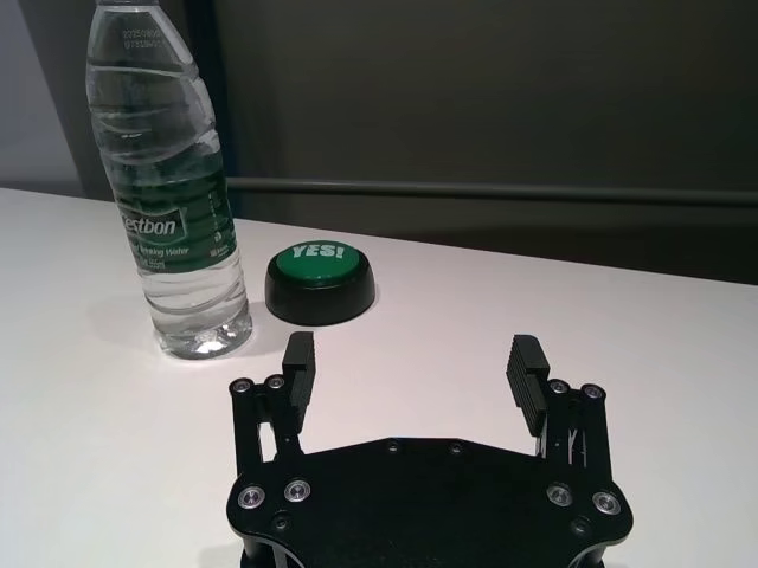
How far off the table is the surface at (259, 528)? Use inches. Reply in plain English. It's 4.2 in up.
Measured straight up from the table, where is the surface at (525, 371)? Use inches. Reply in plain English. Its height is 3.7 in.
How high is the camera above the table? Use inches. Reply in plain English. It's 7.7 in up.
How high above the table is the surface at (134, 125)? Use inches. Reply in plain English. It's 5.9 in up.
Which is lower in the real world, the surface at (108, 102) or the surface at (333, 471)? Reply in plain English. The surface at (333, 471) is lower.
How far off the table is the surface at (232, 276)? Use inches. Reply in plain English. It's 2.0 in up.
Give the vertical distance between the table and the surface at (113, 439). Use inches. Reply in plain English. It's 0.0 in up.
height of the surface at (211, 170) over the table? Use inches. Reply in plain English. Its height is 4.8 in.
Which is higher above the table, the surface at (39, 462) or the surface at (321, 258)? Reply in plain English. It's the surface at (321, 258).
